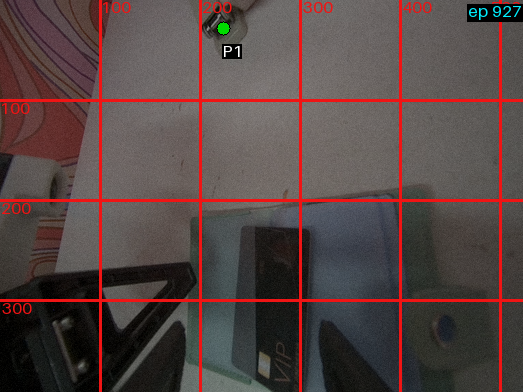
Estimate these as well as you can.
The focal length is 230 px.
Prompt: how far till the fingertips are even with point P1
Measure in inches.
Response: ~7.2 inches.

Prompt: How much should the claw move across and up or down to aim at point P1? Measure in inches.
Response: Left 0.8 inches, then up 5.0 inches.

